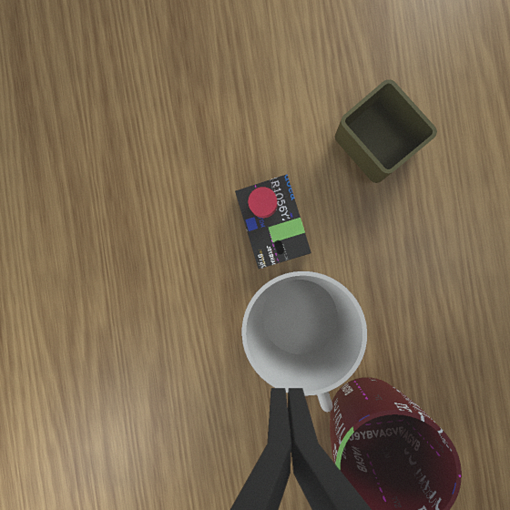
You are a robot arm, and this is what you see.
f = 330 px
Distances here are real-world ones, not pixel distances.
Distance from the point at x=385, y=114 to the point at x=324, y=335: 23.3cm
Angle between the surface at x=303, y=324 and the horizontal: 0 deg
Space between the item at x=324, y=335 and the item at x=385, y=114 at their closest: 11.0cm
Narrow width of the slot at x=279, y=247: 0.8cm
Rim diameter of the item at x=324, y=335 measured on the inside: 9.3cm
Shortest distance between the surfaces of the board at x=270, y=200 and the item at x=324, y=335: 1.5cm
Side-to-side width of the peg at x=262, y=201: 2.7cm
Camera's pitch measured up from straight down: 5 deg
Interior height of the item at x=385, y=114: 3.6cm
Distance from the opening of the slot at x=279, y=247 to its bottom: 1.1cm
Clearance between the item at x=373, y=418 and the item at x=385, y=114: 19.4cm
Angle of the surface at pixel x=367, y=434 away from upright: 90 deg
